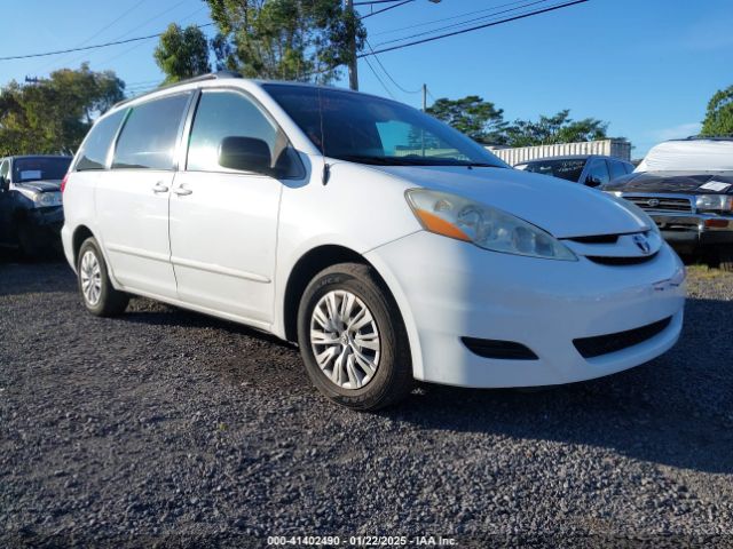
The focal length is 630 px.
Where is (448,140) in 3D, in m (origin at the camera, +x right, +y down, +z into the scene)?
(0.54, -0.89, 4.16)

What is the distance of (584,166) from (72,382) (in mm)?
8413

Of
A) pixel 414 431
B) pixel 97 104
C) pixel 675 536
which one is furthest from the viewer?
pixel 97 104

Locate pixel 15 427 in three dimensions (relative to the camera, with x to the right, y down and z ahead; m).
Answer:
(-1.63, 0.71, 2.92)

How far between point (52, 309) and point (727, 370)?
5319 mm

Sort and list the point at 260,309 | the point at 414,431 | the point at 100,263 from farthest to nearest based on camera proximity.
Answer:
the point at 100,263
the point at 260,309
the point at 414,431

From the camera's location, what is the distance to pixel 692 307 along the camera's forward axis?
5164mm

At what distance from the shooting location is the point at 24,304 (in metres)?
5.94

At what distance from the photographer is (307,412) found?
121 inches

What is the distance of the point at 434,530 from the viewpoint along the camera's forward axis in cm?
209

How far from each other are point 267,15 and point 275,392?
14875mm

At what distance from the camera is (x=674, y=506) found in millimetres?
2234

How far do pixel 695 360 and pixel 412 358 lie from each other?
2030 millimetres

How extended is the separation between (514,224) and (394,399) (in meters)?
0.97

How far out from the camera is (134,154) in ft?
15.1

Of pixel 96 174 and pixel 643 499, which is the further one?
pixel 96 174

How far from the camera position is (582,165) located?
9.90 m

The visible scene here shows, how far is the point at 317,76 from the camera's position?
1684 cm

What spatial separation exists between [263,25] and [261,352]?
560 inches

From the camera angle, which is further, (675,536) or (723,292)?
(723,292)

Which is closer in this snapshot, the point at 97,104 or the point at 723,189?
the point at 723,189

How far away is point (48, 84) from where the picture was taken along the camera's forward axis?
1706 inches

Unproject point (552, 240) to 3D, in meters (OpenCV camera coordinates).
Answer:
(0.81, -0.15, 2.73)
